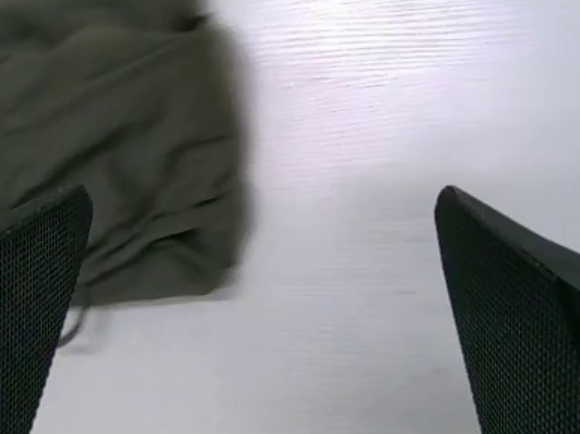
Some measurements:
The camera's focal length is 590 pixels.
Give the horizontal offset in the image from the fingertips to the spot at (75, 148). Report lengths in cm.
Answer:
Left: 12.8 centimeters.
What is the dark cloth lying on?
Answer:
The dark cloth is lying on a pale, flat surface.
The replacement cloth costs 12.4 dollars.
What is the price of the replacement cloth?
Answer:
The replacement cloth costs 12.4 dollars.
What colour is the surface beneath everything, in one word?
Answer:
White
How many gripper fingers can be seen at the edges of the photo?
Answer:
Two gripper fingers can be seen.
